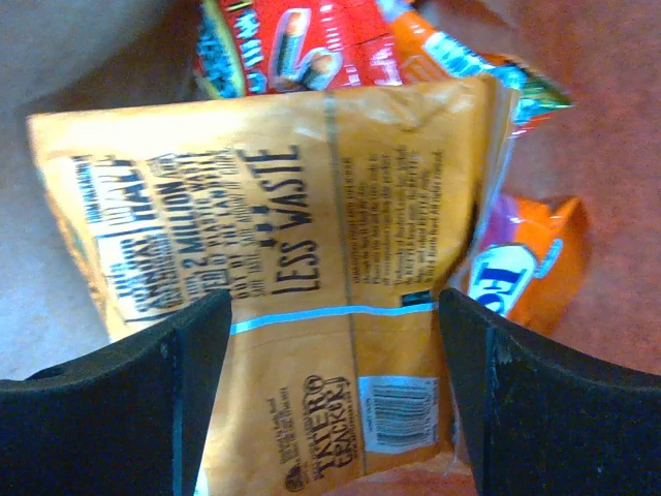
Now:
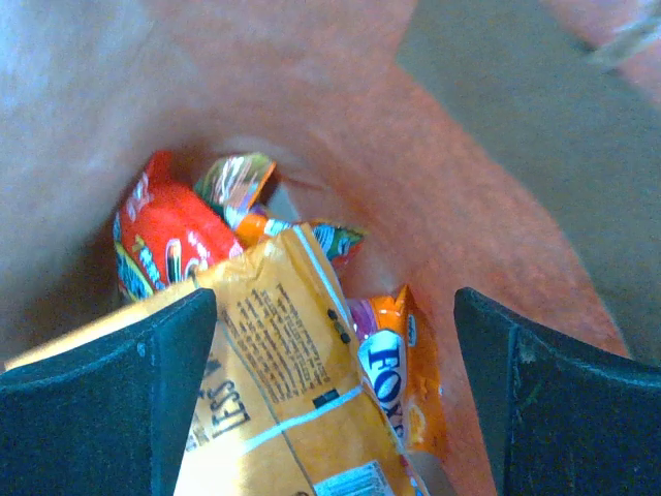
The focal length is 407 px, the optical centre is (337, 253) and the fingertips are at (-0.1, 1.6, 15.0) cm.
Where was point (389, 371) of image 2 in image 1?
[495, 295]
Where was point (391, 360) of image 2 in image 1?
[505, 284]
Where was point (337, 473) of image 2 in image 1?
[389, 375]
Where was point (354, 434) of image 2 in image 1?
[429, 345]
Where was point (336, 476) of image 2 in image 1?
[386, 377]
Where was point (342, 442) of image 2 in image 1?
[411, 348]
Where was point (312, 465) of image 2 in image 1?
[366, 357]
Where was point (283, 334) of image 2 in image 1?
[406, 214]
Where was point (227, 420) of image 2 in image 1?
[293, 281]
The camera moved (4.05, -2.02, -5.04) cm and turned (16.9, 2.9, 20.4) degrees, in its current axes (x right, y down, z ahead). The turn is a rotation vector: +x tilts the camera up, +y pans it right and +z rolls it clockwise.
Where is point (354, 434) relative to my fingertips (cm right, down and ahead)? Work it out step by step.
In image 1: (429, 345)
Lens distortion: small
Without the rotation = (429, 345) rotated by (-16.9, -2.9, -20.4) degrees = (467, 439)
Disparity in x = 467 - 354 = 113 px
Pixels from centre = 467 - 337 = 130 px
Depth = (focal length * move right - pixels from centre * move ahead) / disparity = (407 * 4.05 - 130 * (-5.04)) / 113 = (1648.35 - (-655.2)) / 113 = 2303.55 / 113 = 20.4 cm
Right of the camera = (x - centre x) * depth / focal length = (354 - 337) * 20.4 / 407 = 0.9 cm
Down from the camera = (y - centre y) * depth / focal length = (434 - 253) * 20.4 / 407 = 9.1 cm
From the fingertips = (right, down, depth) - fingertips = (0.9, 9.1, 20.4) - (-0.1, 1.6, 15.0) = (1.0, 7.5, 5.4) cm
Between the fingers? no
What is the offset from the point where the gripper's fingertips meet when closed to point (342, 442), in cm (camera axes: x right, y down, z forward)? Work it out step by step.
In image 1: (411, 348)
Lens distortion: small
Without the rotation = (411, 348) rotated by (-16.9, -2.9, -20.4) degrees = (451, 450)
Disparity in x = 451 - 342 = 109 px
Pixels from centre = 451 - 337 = 114 px
Depth = (focal length * move right - pixels from centre * move ahead) / disparity = (407 * 4.05 - 114 * (-5.04)) / 109 = (1648.35 - (-574.56)) / 109 = 2222.91 / 109 = 20.4 cm
Right of the camera = (x - centre x) * depth / focal length = (342 - 337) * 20.4 / 407 = 0.3 cm
Down from the camera = (y - centre y) * depth / focal length = (442 - 253) * 20.4 / 407 = 9.5 cm
From the fingertips = (right, down, depth) - fingertips = (0.3, 9.5, 20.4) - (-0.1, 1.6, 15.0) = (0.4, 7.9, 5.4) cm
Between the fingers? no
